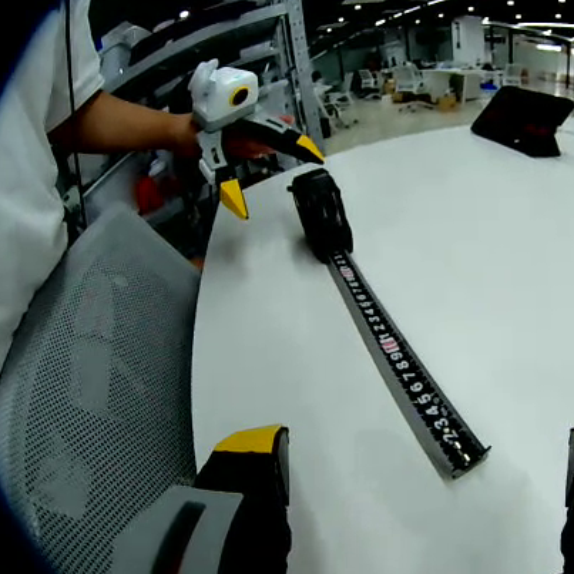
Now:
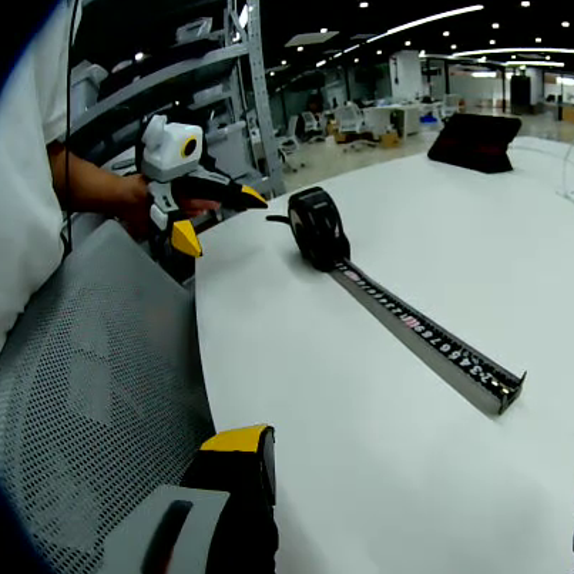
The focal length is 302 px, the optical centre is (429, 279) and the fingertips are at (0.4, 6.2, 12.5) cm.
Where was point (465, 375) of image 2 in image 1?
[426, 427]
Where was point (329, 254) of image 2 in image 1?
[329, 245]
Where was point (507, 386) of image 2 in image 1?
[469, 452]
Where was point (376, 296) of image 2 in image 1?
[364, 305]
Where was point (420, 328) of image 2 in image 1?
[397, 355]
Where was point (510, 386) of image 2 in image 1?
[473, 453]
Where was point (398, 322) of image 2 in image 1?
[375, 343]
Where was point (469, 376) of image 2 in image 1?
[430, 431]
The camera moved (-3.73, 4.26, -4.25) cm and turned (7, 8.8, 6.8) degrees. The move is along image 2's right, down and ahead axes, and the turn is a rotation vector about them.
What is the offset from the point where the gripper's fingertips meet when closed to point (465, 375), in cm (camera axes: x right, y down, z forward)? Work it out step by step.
Same point in image 1: (426, 427)
Lens distortion: too large to triangulate
Depth by eye ≈ 19.2 cm
Right of the camera ≈ 2.4 cm
Down from the camera ≈ 6.4 cm
From the fingertips = (right, down, depth) − fingertips = (2.4, 6.4, 19.2) − (0.4, 6.2, 12.5) = (2.0, 0.2, 6.7) cm
Between the fingers? no
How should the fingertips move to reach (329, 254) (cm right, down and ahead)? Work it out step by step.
Same point in image 1: (329, 245)
Lens distortion: small
With the camera's turn undone = (329, 245) rotated by (-7, -8.8, -6.8) degrees = (274, 297)
Parallax in x = 274 − 329 = -55 px
Pixels from centre = 274 − 429 = -155 px
Depth = (focal length × move right − pixels from centre × move ahead) / parallax = (302 × (-3.73) − (-155) × (-4.25)) / (-55) = (-1126.46 − 658.75) / (-55) = -1785.21 / (-55) = 32.5 cm
Right of the camera ≈ -11.2 cm
Down from the camera ≈ -2.8 cm
From the fingertips = (right, down, depth) − fingertips = (-11.2, -2.8, 32.5) − (0.4, 6.2, 12.5) = (-11.6, -9.0, 20.0) cm
Between the fingers? no
